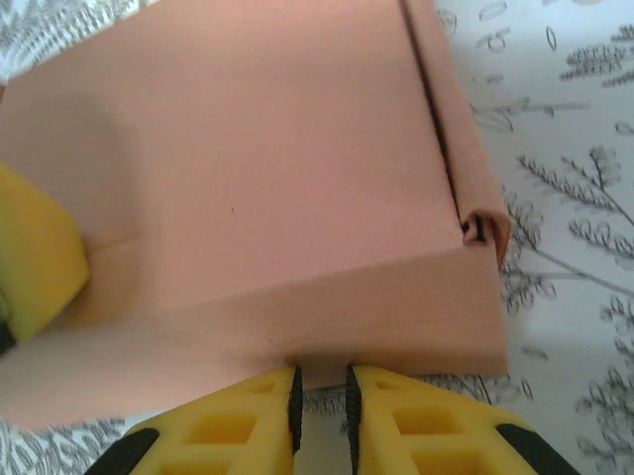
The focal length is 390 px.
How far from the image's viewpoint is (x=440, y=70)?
9.4 cm

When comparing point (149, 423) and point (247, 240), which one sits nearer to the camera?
point (149, 423)

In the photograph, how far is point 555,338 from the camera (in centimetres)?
8.5

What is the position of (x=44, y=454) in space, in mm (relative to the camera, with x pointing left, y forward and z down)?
(90, 125, 71)

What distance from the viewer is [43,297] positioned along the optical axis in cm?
6.5

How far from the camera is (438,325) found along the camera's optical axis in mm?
83

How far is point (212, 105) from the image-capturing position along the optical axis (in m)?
0.112

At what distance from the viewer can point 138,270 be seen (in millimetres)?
86

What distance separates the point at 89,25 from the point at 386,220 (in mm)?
239

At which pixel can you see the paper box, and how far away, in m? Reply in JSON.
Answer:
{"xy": [248, 148], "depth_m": 0.100}

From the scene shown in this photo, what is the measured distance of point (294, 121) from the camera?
0.322 feet

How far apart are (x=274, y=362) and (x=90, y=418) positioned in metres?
0.071

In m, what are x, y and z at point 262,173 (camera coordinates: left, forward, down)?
(0.014, 0.095, -0.016)

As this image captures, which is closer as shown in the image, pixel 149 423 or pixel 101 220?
pixel 149 423

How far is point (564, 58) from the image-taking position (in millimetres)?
108

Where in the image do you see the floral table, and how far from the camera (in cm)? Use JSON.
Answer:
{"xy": [584, 228], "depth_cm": 9.1}

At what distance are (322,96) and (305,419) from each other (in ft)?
0.271
